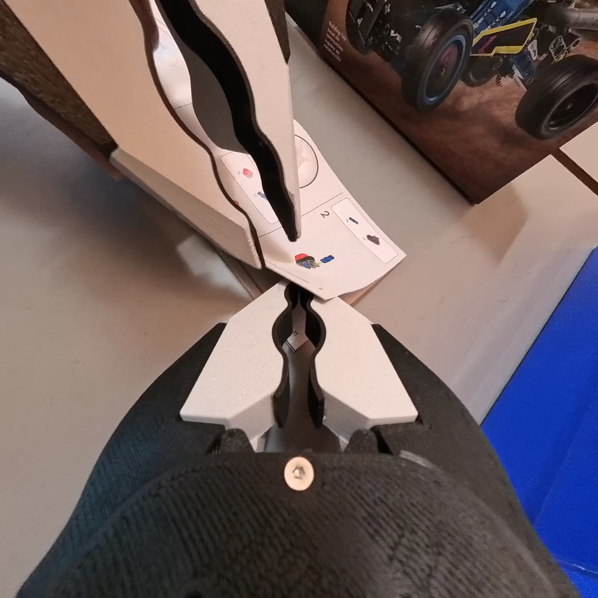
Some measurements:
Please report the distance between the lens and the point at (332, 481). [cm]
Estimated at 5 centimeters.
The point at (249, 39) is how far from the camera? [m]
Close to 0.08 meters.
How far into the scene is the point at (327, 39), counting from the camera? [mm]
About 204 millimeters.
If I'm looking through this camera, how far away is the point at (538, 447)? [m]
Roughly 0.12 meters.
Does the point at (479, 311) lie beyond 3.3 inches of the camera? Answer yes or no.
Yes.
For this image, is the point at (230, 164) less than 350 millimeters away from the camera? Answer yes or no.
Yes.
